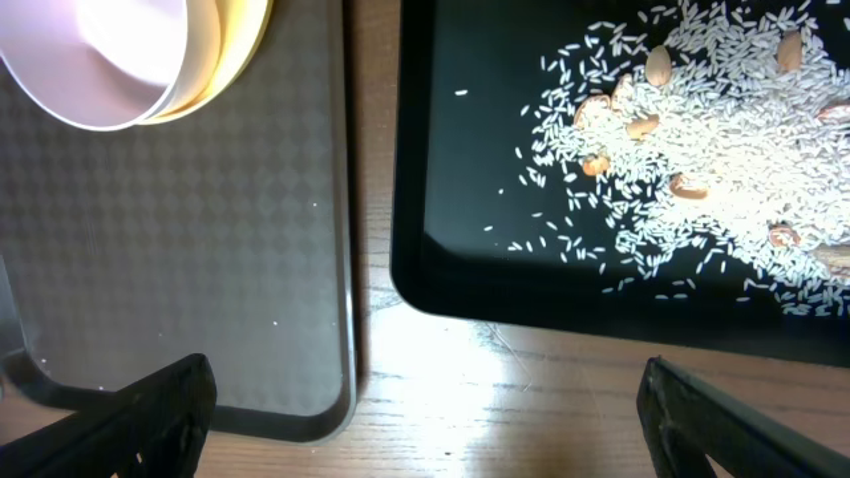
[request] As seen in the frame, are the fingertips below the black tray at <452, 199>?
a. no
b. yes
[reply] b
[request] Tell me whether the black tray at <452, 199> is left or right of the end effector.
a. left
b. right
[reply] b
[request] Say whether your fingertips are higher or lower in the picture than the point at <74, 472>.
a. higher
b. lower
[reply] a
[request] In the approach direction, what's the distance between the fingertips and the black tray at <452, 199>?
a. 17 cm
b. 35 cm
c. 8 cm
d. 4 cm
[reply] a
